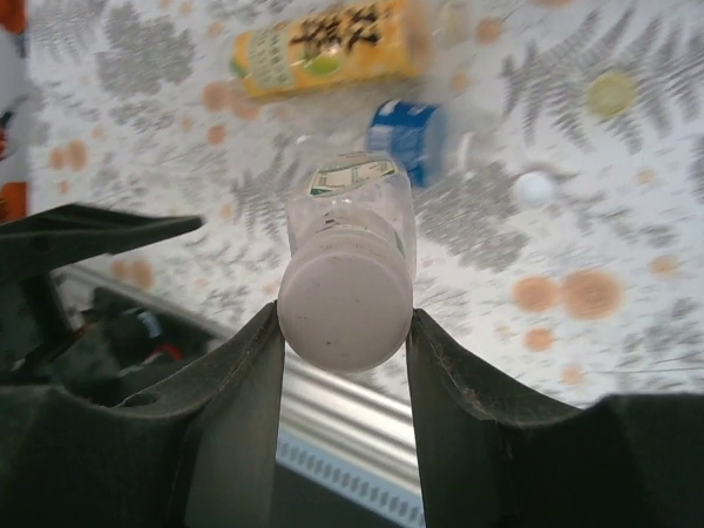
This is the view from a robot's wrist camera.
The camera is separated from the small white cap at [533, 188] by 36 centimetres.
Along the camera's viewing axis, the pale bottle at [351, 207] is 18 centimetres out.
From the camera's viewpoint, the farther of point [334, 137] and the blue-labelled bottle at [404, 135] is point [334, 137].
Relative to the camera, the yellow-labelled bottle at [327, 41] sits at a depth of 35 centimetres.
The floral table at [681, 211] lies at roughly 32 centimetres from the camera.
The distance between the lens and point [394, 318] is 13 centimetres.
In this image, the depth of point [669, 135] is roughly 32 centimetres.
